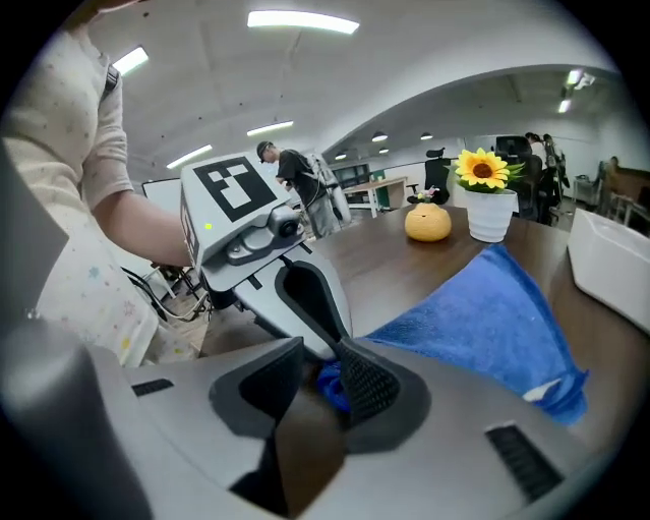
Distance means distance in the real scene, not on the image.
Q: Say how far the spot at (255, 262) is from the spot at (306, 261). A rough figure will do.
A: It's about 0.05 meters.
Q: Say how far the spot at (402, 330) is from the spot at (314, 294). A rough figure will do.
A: It's about 0.09 meters.
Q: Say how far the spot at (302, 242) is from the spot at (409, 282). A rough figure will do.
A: It's about 0.16 meters.
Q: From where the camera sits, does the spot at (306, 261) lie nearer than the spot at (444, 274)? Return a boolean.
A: True
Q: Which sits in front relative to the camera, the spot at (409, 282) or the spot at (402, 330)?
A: Should be the spot at (402, 330).
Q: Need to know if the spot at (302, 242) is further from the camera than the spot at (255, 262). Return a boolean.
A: True
